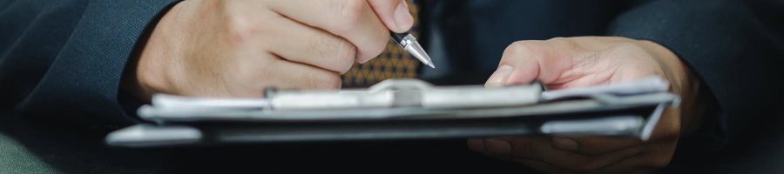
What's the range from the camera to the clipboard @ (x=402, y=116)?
25.9 cm
